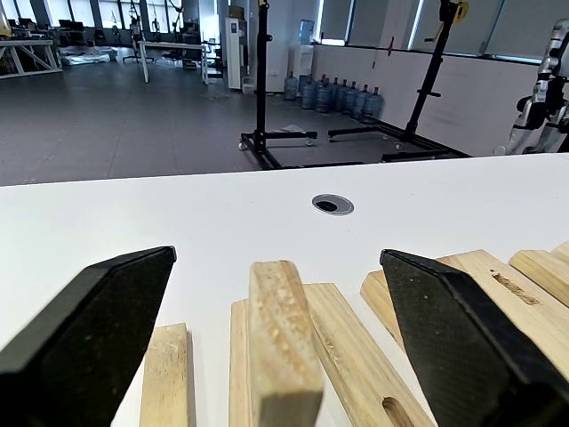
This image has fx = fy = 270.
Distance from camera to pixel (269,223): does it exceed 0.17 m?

Yes

